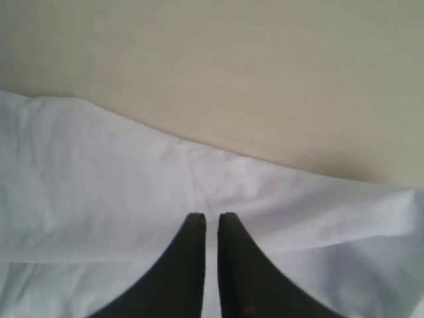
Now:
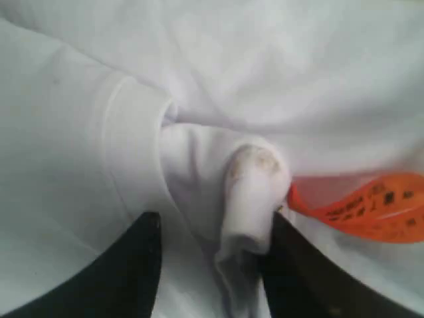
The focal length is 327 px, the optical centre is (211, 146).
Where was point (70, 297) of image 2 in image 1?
on the gripper
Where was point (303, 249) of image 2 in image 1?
on the gripper
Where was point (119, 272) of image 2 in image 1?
on the gripper
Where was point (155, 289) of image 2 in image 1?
on the gripper
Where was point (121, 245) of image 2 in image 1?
on the gripper
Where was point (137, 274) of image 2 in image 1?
on the gripper
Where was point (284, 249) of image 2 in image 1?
on the gripper
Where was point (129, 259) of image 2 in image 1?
on the gripper
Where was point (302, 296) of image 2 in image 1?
on the gripper
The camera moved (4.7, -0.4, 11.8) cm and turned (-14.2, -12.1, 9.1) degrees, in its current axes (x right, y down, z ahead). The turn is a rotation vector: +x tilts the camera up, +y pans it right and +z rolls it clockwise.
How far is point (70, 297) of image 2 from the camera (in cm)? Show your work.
In image 1: it moves with the camera, so can't triangulate
Depth by eye ≈ 6.7 cm
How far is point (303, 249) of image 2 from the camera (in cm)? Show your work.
In image 1: it moves with the camera, so can't triangulate
Depth by eye ≈ 9.1 cm
